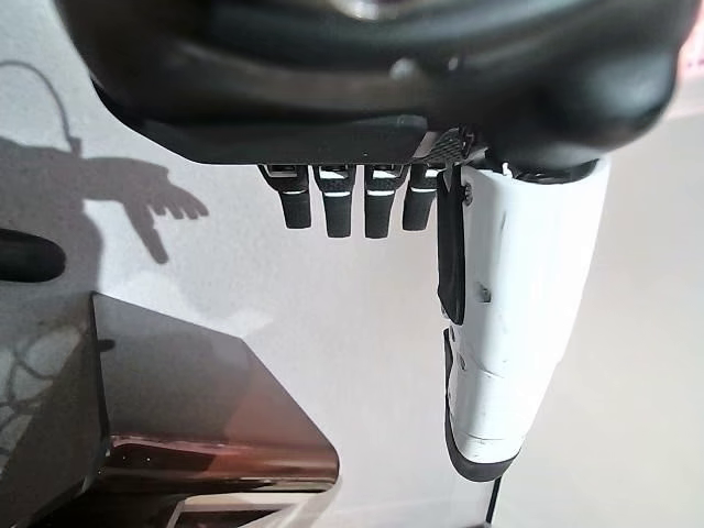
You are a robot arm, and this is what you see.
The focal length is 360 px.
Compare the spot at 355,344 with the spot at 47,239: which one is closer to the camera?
The spot at 47,239.
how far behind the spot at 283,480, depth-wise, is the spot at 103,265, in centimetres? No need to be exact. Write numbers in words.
Nineteen centimetres.
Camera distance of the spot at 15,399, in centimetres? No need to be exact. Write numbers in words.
Fifty-one centimetres.
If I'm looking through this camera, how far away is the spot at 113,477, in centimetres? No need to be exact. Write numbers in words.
Twenty-six centimetres.
